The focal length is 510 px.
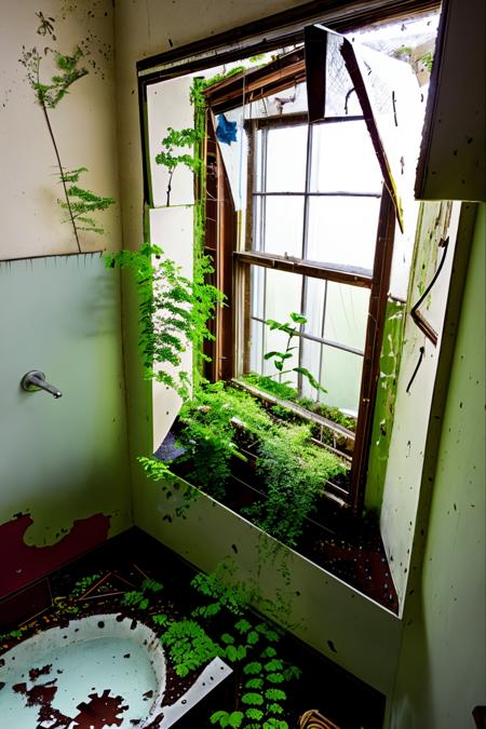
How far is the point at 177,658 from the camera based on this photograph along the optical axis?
212 centimetres

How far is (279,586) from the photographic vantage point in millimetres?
2129

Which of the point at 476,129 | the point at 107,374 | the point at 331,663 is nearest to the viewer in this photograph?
the point at 476,129

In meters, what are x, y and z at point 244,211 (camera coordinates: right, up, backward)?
(0.01, 0.69, -2.31)

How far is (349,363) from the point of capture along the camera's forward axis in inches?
80.7

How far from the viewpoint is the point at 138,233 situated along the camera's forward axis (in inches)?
91.2

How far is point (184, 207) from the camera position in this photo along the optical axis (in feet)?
7.70

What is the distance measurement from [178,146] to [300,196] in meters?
0.58

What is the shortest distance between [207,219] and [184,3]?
824 mm

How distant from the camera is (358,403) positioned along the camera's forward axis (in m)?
2.04

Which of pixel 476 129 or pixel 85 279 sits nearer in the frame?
pixel 476 129

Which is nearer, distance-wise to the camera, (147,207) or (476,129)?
(476,129)

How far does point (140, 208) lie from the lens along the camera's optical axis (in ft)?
7.47

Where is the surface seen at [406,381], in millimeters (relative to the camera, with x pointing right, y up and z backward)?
(546, -58, -1718)

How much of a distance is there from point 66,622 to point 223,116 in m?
2.36

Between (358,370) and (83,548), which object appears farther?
(83,548)

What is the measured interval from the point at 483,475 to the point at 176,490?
1650 mm

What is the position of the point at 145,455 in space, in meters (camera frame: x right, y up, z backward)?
(-0.50, -0.46, -2.63)

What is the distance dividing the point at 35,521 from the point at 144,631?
0.71m

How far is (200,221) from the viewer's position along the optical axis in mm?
2385

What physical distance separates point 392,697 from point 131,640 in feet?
3.75

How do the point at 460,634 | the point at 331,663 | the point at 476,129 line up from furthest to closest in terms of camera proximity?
the point at 331,663
the point at 460,634
the point at 476,129

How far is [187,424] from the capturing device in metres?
2.47
